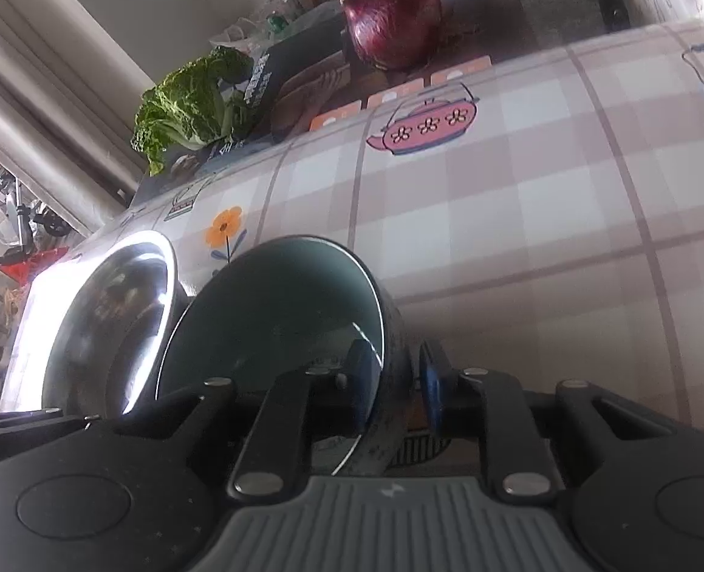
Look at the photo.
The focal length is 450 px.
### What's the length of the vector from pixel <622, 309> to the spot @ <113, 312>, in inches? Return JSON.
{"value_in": 13.1}

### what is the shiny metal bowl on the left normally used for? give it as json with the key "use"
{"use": "holding or mixing food"}

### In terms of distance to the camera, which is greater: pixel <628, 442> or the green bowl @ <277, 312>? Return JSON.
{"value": "green bowl @ <277, 312>"}

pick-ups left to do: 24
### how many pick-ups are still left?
there are 24 pick-ups left.

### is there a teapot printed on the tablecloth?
yes, a pink one

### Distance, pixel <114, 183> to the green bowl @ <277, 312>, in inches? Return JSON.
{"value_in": 64.8}

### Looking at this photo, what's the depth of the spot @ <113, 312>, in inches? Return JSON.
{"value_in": 12.5}

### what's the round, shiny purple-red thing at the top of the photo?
it looks like a red onion.

